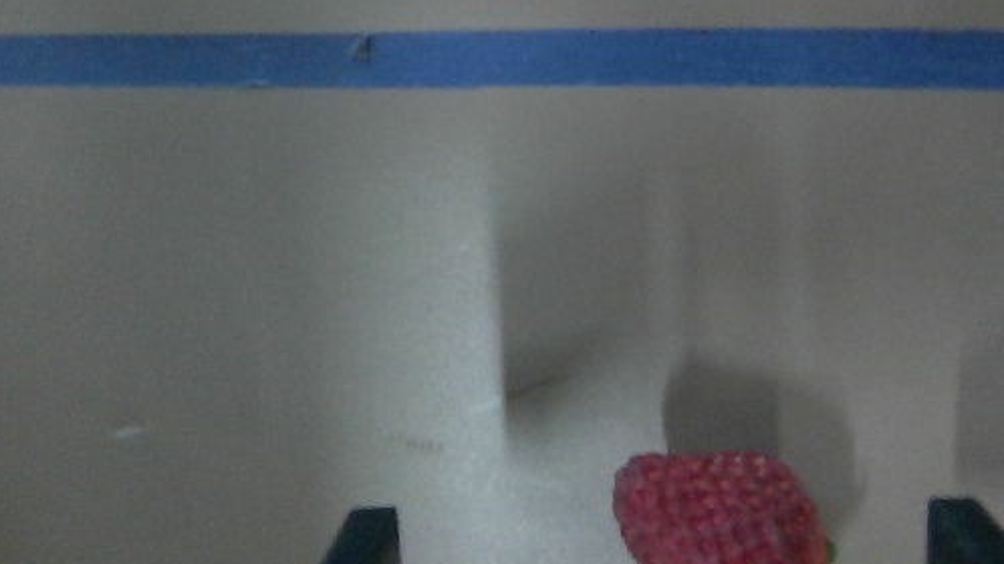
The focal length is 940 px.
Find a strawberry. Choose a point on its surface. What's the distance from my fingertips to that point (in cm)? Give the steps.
Where the fingertips would meet: pixel (658, 531), depth: about 16.0 cm
Strawberry: pixel (720, 528), depth: about 16.2 cm
Forward = object depth - fingertip depth = 16.2 - 16.0 = 0.2 cm
Right of the fingertips: about 1.1 cm
Down from the fingertips: about 0.0 cm
Total distance = sqrt(forward^2 + right^2 + down^2) = sqrt(0.2^2 + 1.1^2 + 0.0^2) = 1.1 cm
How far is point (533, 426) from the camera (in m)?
0.173
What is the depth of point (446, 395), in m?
0.175
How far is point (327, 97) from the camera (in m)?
0.171
